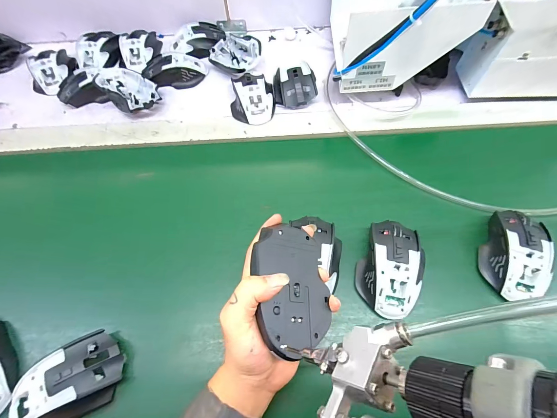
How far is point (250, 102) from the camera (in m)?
0.45
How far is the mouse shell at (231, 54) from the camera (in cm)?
51.4
